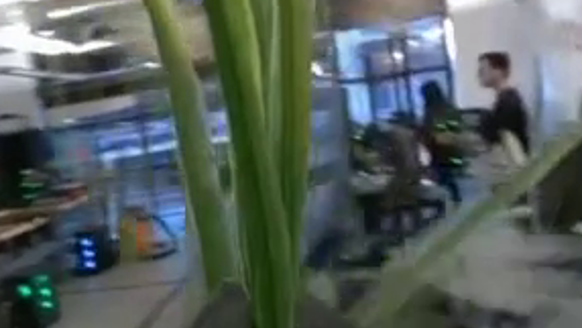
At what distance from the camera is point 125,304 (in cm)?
510.3

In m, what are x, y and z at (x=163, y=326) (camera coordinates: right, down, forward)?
(-0.901, 1.142, 4.514)

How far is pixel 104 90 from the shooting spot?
5.633 meters

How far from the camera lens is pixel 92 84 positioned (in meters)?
5.603

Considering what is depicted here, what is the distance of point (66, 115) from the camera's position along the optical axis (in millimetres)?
5524

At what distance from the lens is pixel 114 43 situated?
5653mm

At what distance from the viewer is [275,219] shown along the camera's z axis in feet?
0.291

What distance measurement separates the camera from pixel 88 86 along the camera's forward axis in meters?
5.587

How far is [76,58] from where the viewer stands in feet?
18.189

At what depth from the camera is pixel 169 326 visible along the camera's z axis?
4498 mm
